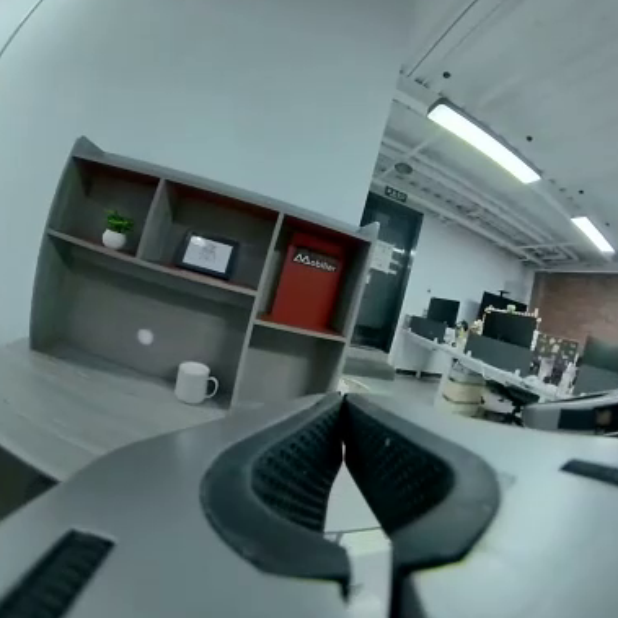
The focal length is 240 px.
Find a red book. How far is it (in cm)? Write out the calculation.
Pixel: (310, 281)
Endpoints: (280, 273), (340, 287)
Span in the image = √((340 - 280)² + (287 - 273)²) = 62 px
True span ≈ 18.3 cm
Depth = focal length · true span / span in the image = 240 · 18.3 / 62 = 70.8 cm
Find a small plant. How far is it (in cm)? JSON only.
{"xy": [119, 225], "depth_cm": 51.1}
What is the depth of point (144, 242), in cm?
50.0
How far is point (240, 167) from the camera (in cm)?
68.7
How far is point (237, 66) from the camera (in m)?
0.667
